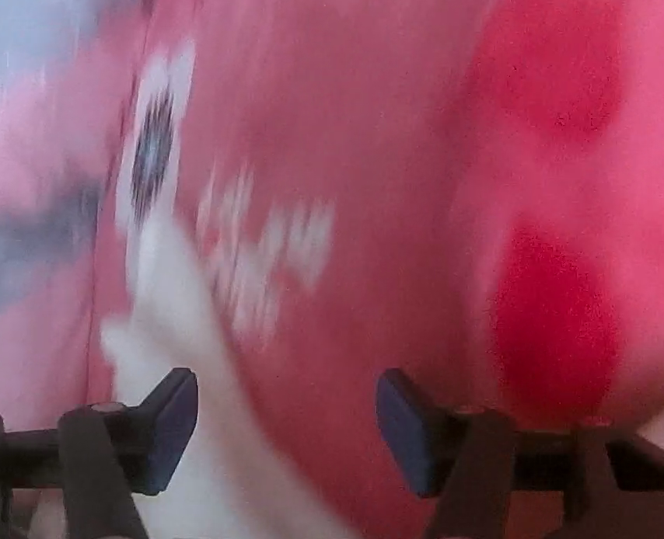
**Question:** What's the depth of point (572, 111) in this frame? Give it in centimeters.
**Answer:** 12.7

**Question:** Distance, point (580, 144) to point (456, 83)? Give it in centimeters.
**Answer:** 4.8

**Question:** I want to know how far point (618, 126) is from the camera. Give it in centimeters.
**Answer:** 11.7

**Question:** hey which is further back, point (311, 87) or point (580, 144)
**Answer:** point (311, 87)

**Question:** Checking: how far is point (556, 65) from my camera right now? Give it in centimeters.
**Answer:** 13.0

